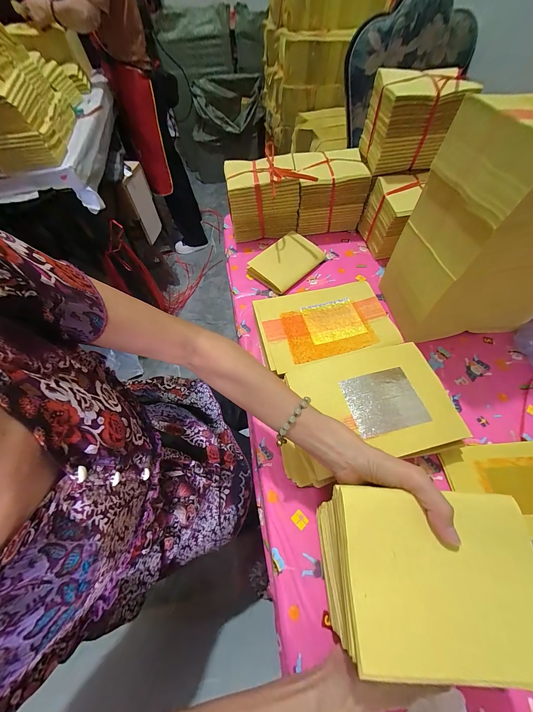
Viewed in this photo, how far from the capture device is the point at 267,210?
59.8 cm

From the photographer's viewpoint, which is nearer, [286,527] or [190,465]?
[286,527]

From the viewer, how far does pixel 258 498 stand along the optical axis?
41.9cm

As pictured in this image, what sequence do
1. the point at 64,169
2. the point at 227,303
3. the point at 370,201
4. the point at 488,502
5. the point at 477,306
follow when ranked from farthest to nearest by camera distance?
the point at 227,303 > the point at 64,169 > the point at 370,201 > the point at 477,306 > the point at 488,502

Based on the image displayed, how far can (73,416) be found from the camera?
20.3cm

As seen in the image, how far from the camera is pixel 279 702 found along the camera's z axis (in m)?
0.23

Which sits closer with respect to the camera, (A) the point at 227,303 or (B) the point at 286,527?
(B) the point at 286,527

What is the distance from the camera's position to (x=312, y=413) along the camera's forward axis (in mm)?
290

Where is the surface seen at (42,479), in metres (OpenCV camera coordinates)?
(-0.156, 0.086, 0.173)

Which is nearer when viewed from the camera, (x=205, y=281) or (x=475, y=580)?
(x=475, y=580)

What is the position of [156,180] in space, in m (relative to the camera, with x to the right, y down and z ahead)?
(-0.626, -0.994, 1.413)

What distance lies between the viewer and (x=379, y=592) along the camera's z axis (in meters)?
0.20

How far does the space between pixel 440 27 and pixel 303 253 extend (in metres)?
0.99

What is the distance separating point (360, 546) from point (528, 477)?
1.138ft

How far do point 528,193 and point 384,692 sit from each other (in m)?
0.50

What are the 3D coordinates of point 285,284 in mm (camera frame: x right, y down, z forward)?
(44, -163, 570)

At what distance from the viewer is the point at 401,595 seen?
20.0 cm

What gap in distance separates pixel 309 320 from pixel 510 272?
301mm

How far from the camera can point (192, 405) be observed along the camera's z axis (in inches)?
22.50

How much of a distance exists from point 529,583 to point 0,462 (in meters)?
0.40

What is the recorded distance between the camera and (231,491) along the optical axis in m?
0.50

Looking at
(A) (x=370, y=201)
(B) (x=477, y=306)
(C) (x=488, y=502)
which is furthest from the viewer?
(A) (x=370, y=201)

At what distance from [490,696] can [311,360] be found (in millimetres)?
426
